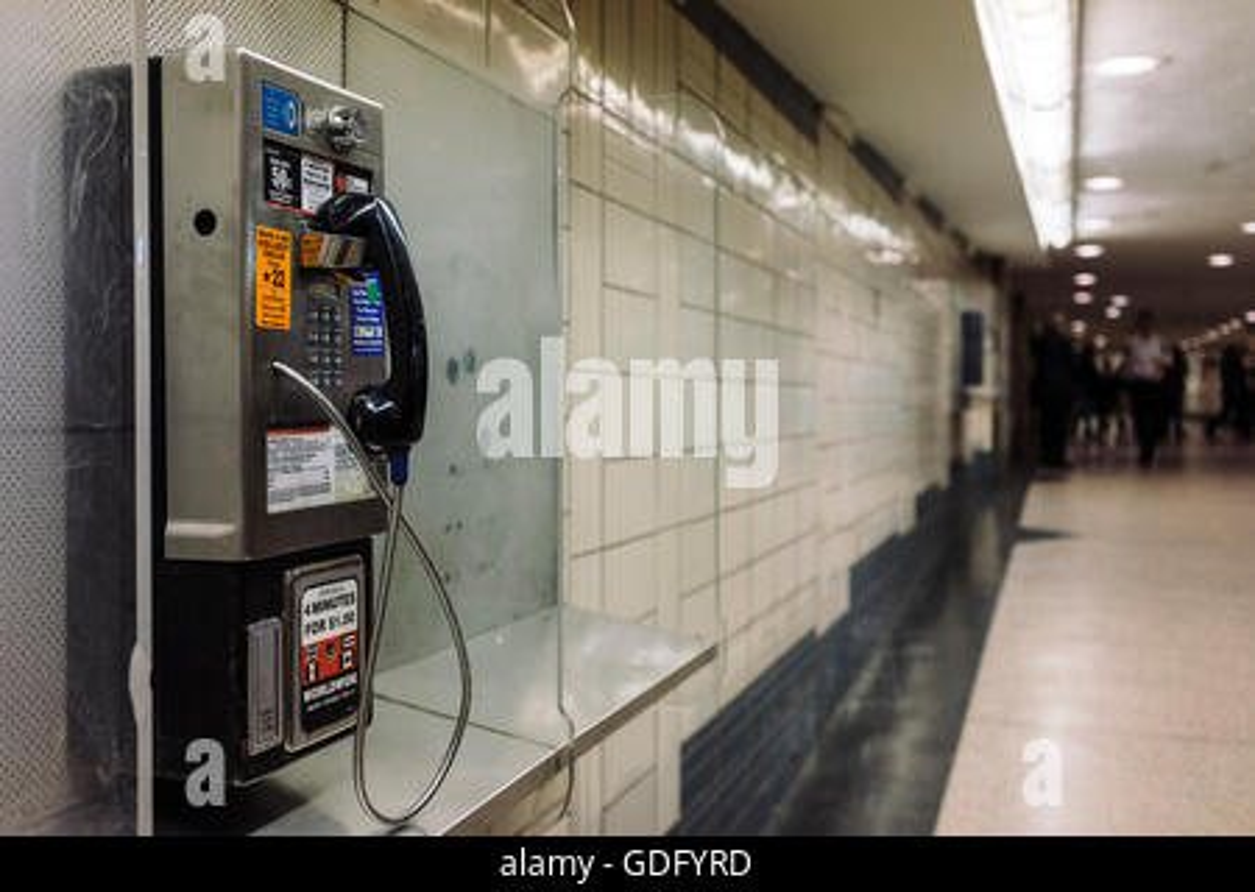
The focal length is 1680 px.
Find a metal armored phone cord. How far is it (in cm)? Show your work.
Position in the image: (383, 609)
Edge pixels: (294, 369), (422, 809)
Apparent size = √((422 - 294)² + (809 - 369)²) = 458 px
Actual size ≈ 34.5 cm
Distance from the camera = focal length × actual size / apparent size = 1680 × 34.5 / 458 = 126.6 cm
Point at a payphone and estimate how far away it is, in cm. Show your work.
Position in the image: (263, 402)
Edge pixels: (235, 51), (291, 759)
Apparent size = √((291 - 235)² + (759 - 51)²) = 710 px
Actual size ≈ 51.3 cm
Distance from the camera = focal length × actual size / apparent size = 1680 × 51.3 / 710 = 121.4 cm
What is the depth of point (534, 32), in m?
1.618
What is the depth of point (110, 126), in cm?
120.9
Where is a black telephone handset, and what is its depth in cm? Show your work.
Position in the image: (405, 330)
Edge pixels: (369, 196), (402, 480)
Apparent size = √((402 - 369)² + (480 - 196)²) = 286 px
Actual size ≈ 21.2 cm
Distance from the camera = focal length × actual size / apparent size = 1680 × 21.2 / 286 = 124.5 cm
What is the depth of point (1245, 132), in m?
1.280
